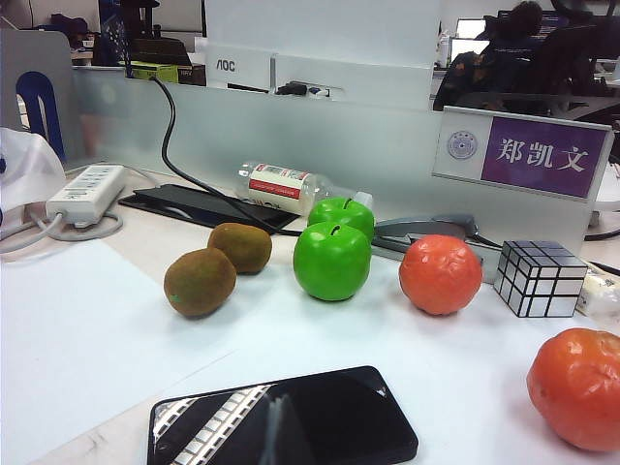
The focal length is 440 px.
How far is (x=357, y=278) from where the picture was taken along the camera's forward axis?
431 mm

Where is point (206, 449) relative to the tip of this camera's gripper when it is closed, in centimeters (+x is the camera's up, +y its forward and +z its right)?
(-9.8, 18.0, -5.9)

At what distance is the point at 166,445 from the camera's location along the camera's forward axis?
0.278m

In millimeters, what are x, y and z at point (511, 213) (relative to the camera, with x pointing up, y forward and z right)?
(22, 563, 250)

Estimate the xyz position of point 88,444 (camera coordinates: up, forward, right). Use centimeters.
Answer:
(-13.9, 28.7, -14.8)

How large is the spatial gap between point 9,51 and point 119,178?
28.2cm

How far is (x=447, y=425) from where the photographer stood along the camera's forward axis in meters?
0.310

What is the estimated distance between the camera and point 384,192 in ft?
2.082

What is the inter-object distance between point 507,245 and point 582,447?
218 millimetres

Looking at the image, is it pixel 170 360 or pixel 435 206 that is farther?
pixel 435 206

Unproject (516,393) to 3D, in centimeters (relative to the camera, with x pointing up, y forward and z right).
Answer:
(-12.5, 34.1, 15.5)

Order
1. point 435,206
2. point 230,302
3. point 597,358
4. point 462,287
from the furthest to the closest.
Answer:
point 435,206 > point 230,302 > point 462,287 > point 597,358

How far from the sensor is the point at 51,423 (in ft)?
0.988

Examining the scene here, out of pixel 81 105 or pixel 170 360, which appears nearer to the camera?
pixel 170 360

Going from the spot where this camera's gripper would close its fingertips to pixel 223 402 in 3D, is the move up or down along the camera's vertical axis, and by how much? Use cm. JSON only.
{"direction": "down", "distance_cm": 8.3}

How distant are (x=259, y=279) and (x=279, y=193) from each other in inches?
7.29

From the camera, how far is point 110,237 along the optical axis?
0.571 metres

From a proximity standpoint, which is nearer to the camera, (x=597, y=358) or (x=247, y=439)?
(x=247, y=439)

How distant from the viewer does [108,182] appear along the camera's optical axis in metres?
0.652

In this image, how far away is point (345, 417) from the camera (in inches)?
11.85

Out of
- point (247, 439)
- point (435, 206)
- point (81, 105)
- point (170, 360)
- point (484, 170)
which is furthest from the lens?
point (81, 105)

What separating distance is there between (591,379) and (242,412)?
0.733ft

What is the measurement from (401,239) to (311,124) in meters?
0.225

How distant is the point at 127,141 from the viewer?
835mm

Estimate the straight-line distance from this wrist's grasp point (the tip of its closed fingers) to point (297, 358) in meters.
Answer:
0.282

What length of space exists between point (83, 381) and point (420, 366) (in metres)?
0.266

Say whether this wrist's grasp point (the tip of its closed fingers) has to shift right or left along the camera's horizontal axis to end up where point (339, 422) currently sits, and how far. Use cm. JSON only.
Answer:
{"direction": "right", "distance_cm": 2.5}
